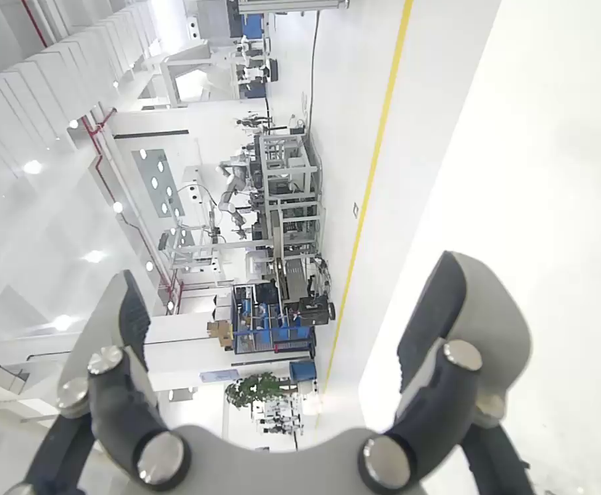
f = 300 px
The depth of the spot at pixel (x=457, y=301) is 9 centimetres.
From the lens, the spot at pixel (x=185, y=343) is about 581 centimetres away.
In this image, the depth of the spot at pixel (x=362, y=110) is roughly 255 centimetres.
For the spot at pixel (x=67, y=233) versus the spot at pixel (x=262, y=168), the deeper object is the spot at pixel (x=67, y=233).
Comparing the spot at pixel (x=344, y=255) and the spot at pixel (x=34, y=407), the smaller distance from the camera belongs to the spot at pixel (x=344, y=255).
